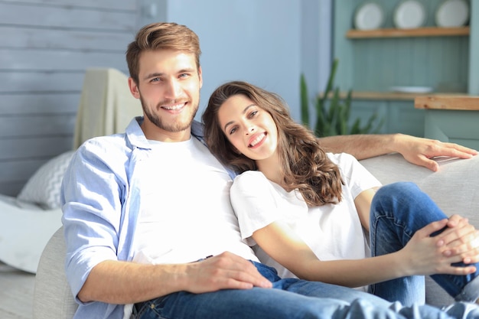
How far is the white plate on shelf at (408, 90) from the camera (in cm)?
538.3
